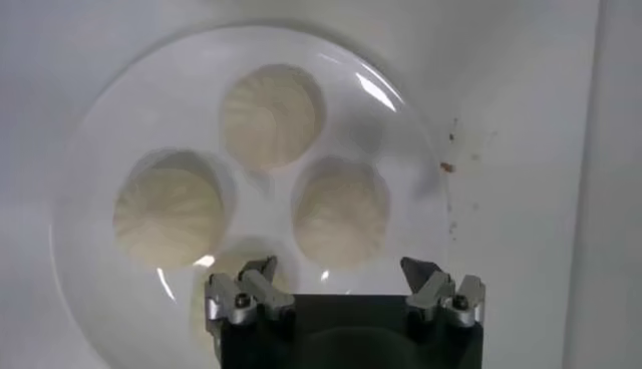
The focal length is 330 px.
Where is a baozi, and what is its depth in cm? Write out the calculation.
Position in the image: (341, 212)
Opposite edges: (337, 174), (343, 268)
Apparent size = sqrt((343 - 337)**2 + (268 - 174)**2) = 94 px
True size ~ 8.3 cm
Depth = focal length * true size / apparent size = 330 * 8.3 / 94 = 29.1 cm
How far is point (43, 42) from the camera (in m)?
0.266
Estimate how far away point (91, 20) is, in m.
0.271
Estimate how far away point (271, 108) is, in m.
0.283
